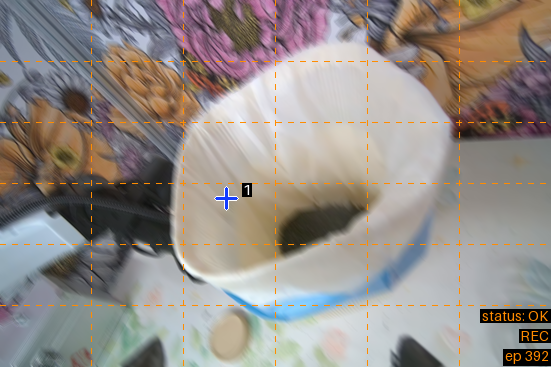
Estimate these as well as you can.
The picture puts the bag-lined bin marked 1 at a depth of 337 mm.
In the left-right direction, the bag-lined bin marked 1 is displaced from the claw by 79 mm left.
